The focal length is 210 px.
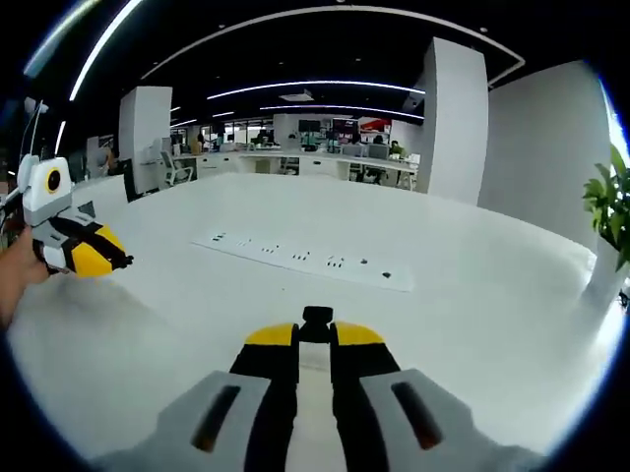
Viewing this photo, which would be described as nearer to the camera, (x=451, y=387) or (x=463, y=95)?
(x=451, y=387)

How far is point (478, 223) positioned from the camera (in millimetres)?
472

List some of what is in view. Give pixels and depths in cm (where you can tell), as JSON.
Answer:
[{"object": "long white power strip", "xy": [300, 258], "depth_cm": 26.9}, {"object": "potted plant", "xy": [613, 212]}]

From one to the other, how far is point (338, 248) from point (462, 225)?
1.241 ft

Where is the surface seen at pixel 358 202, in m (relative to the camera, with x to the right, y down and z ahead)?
(0.125, -0.094, 0.561)

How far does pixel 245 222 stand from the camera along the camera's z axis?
1.222ft

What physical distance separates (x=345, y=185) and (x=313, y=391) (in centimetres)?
73.4

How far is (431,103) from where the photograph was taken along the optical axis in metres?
1.732

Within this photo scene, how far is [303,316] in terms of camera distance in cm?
13.6

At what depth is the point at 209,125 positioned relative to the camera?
4.390 m

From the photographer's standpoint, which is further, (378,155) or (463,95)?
(378,155)

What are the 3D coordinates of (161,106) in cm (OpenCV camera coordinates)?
(-343.6, -294.1, 307.4)

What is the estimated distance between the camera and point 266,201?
0.518 meters

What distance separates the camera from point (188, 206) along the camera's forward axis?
0.460m

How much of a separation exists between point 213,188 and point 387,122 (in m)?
5.175

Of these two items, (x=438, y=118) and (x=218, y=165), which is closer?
(x=438, y=118)

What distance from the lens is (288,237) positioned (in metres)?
0.325

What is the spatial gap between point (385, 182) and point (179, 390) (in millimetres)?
3869
